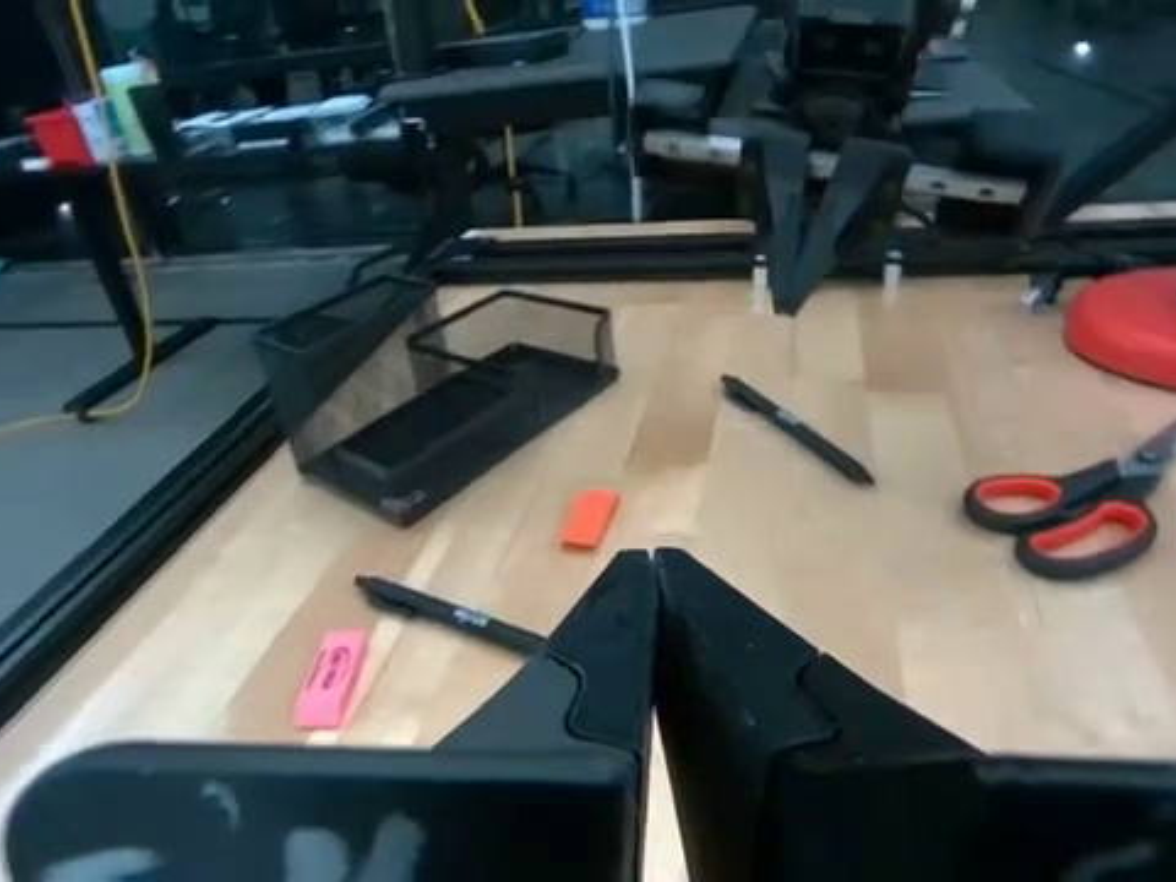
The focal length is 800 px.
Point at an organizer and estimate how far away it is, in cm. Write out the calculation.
Pixel: (405, 420)
Endpoints: (290, 447), (596, 309)
Size in pixels = √((596 - 290)² + (447 - 309)²) = 336 px
Real size ≈ 22.5 cm
Depth = focal length · real size / size in pixels = 800 · 22.5 / 336 = 53.6 cm
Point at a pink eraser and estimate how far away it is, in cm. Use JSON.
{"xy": [322, 701], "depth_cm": 33.8}
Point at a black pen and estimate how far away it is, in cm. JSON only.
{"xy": [741, 393], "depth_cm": 51.5}
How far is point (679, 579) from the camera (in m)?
0.092
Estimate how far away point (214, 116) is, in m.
2.225
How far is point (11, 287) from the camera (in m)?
3.870
